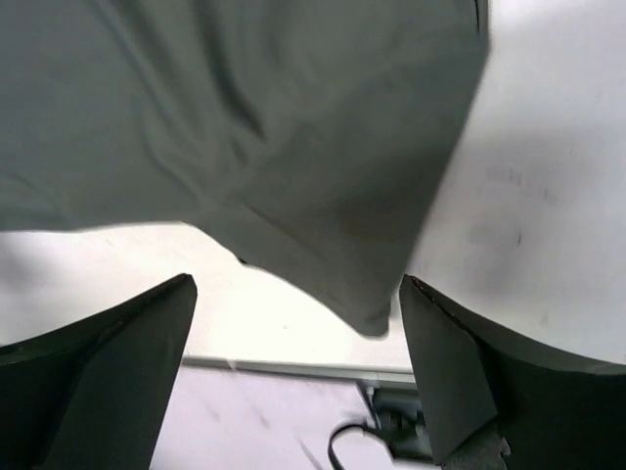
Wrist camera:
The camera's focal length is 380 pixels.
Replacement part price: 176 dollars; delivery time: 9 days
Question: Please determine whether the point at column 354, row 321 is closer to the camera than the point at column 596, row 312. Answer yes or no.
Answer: No

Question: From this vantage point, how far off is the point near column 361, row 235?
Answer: 22.0 cm

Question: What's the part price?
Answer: 176 dollars

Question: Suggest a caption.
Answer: A robot gripper reaches toward a dark grey cloth on a pale surface.

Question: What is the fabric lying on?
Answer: The fabric is lying on a white surface.

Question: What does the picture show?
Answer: A blurry close-up shows two dark gripper fingers near a piece of dark grey fabric lying on a white surface.

